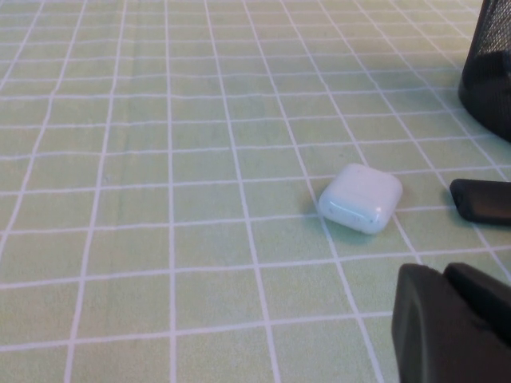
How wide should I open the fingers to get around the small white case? Roughly 43mm.
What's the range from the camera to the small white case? Roughly 298mm.
